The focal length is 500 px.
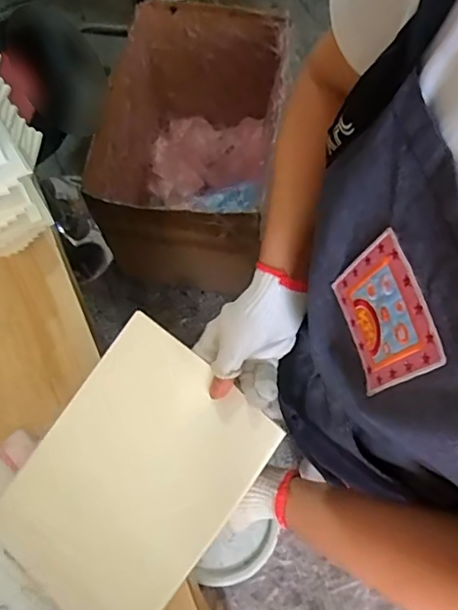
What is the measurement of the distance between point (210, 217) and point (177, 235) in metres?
0.119

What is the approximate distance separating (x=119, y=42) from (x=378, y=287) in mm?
1728

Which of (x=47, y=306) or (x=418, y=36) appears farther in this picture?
(x=47, y=306)

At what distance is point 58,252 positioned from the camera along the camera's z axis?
592 mm

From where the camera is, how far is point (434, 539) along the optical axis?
37.4 centimetres

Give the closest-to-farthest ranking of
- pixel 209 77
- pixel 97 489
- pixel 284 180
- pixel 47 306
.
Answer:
pixel 284 180
pixel 97 489
pixel 47 306
pixel 209 77

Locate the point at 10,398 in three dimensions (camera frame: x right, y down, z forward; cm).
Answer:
(-23.8, 10.1, 54.6)

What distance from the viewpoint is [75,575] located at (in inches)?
18.76

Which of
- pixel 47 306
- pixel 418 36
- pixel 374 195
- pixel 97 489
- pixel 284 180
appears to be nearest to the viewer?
pixel 418 36

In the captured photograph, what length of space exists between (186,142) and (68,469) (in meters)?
1.202

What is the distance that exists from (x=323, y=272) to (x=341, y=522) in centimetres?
20.9

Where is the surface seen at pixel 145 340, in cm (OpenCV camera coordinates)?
(-8.1, 3.4, 48.5)

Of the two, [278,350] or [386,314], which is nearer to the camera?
[386,314]

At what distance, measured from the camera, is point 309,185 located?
1.433 ft

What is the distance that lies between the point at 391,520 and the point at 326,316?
0.577 feet

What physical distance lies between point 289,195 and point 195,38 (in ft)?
3.418

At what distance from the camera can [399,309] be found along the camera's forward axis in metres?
0.282

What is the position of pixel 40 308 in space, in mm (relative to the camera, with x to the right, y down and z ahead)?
(-222, 4, 587)

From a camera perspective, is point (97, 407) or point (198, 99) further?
point (198, 99)

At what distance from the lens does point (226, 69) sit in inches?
53.18

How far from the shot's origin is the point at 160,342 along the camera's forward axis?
0.485 metres

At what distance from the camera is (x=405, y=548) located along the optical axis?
0.375 meters

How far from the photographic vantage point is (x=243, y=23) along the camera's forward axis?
119.7 centimetres
